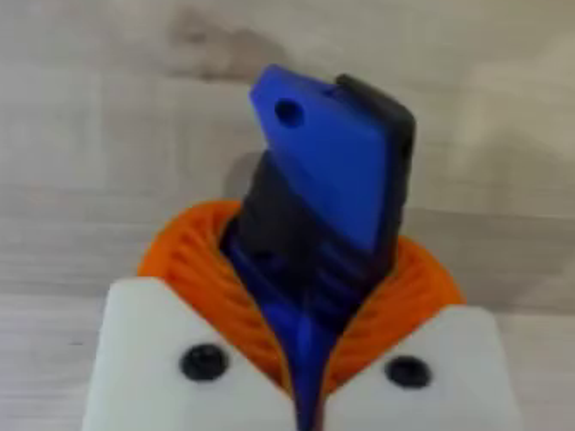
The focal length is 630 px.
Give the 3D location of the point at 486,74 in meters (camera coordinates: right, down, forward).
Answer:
(0.084, -0.059, 0.262)

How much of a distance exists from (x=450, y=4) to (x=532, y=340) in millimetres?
156

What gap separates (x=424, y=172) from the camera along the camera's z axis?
26.8cm

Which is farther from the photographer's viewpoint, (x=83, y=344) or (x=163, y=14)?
(x=83, y=344)

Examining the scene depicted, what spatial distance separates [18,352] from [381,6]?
20.9cm

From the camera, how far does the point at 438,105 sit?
0.863 ft

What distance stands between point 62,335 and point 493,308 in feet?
0.623

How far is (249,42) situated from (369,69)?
5.0 centimetres

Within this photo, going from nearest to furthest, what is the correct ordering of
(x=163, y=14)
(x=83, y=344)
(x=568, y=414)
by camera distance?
(x=163, y=14) → (x=83, y=344) → (x=568, y=414)

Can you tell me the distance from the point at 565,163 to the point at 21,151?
0.229 meters

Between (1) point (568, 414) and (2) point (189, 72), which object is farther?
(1) point (568, 414)

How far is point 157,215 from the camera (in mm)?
260

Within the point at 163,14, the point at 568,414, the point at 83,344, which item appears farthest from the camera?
the point at 568,414

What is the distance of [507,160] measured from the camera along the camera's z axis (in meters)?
0.271

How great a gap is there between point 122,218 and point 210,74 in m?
0.070

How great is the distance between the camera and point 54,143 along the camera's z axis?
252 millimetres

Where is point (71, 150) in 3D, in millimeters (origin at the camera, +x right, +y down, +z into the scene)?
(-87, -26, 253)

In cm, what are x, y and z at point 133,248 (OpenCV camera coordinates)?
(-6.4, 1.4, 26.3)

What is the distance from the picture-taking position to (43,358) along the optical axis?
269 mm

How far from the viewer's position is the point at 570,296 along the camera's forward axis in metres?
0.287

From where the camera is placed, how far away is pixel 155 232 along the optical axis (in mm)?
261

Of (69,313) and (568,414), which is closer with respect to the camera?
(69,313)

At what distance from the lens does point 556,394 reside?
0.973ft
